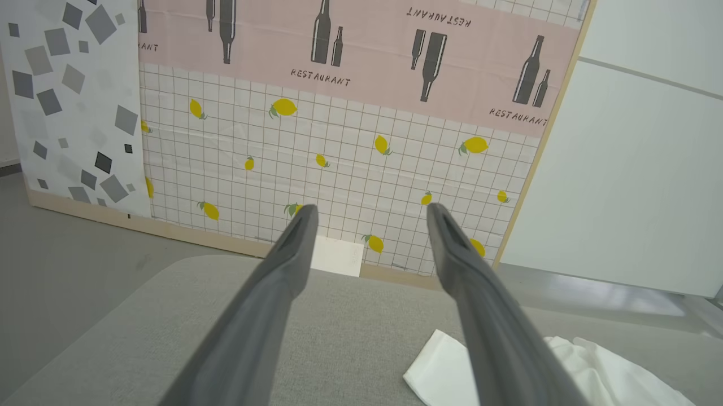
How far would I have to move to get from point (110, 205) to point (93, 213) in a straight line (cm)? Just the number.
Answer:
9.7
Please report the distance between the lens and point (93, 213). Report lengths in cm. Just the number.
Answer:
100.9
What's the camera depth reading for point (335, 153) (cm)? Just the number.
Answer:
86.2
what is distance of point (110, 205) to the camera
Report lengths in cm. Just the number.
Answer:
98.9
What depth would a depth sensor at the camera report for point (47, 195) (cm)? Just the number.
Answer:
100.3
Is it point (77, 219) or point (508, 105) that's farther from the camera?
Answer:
point (77, 219)
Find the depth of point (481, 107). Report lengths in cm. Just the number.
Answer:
78.4
